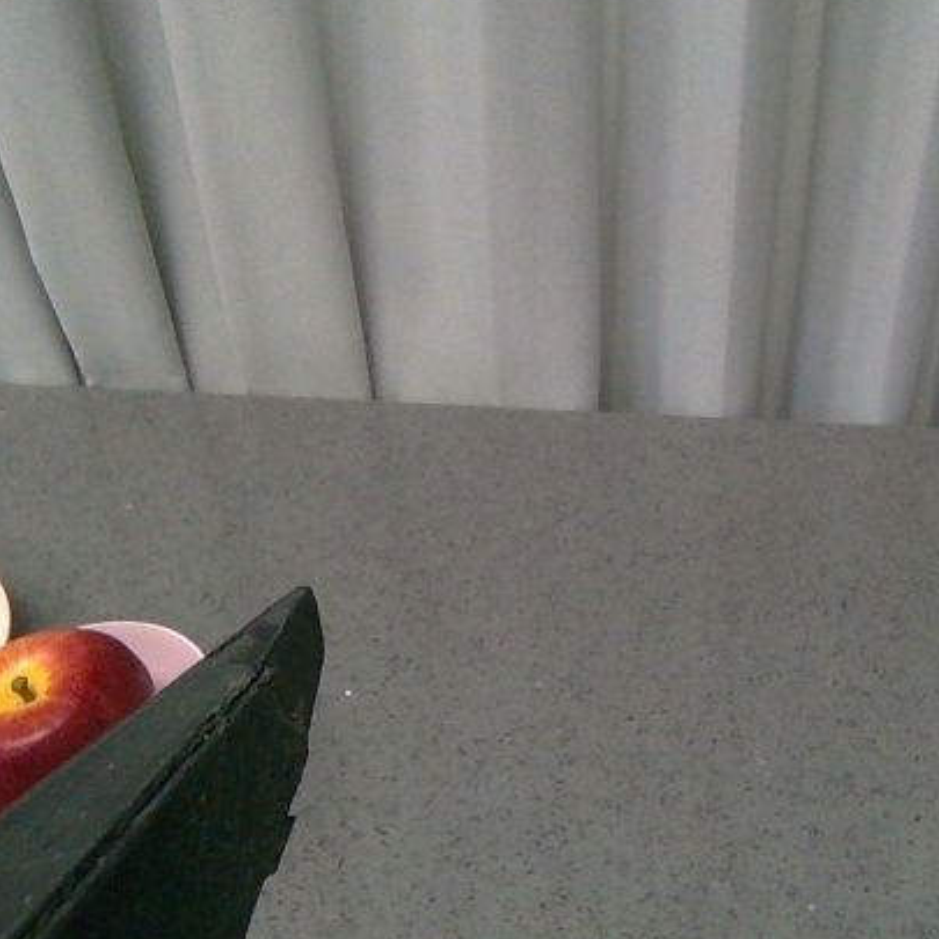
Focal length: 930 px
- TCP to the apple at pixel (42, 694), side/vertical/depth components in cm?
- Left by 22.7 centimeters, down by 20.4 centimeters and forward by 17.3 centimeters.
